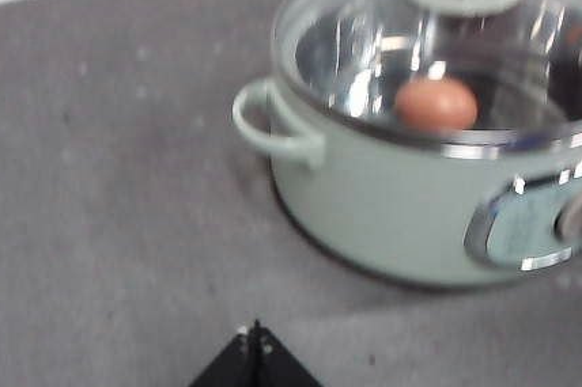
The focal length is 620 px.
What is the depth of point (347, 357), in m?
0.396
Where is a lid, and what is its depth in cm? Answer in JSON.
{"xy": [560, 50], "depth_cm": 41.9}
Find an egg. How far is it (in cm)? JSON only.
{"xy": [430, 105], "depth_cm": 42.9}
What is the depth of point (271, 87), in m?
0.393
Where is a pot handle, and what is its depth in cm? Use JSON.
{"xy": [303, 145], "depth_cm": 35.5}
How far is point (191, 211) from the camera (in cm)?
49.2
